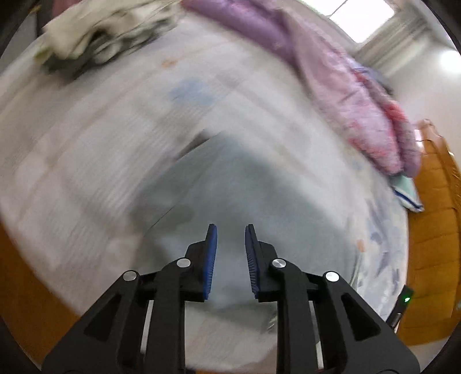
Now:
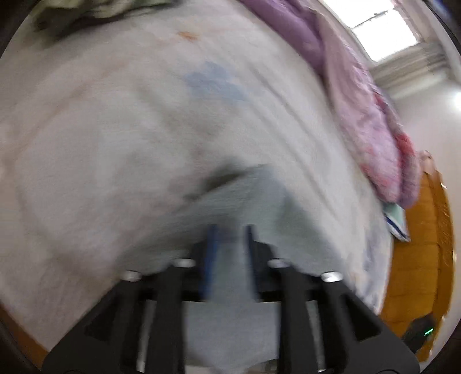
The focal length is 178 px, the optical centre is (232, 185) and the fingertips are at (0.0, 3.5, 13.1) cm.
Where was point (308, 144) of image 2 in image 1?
[278, 125]
